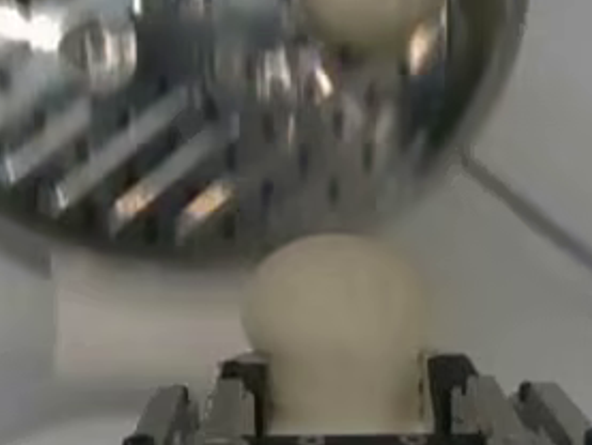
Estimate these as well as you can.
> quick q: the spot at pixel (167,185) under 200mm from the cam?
No
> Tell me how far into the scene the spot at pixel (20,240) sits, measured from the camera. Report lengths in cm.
25.7cm
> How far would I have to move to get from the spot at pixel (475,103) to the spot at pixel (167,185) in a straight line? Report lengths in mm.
141mm
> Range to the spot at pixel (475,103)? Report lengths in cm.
29.1cm
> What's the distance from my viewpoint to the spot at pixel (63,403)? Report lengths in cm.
43.7cm
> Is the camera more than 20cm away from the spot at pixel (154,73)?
Yes
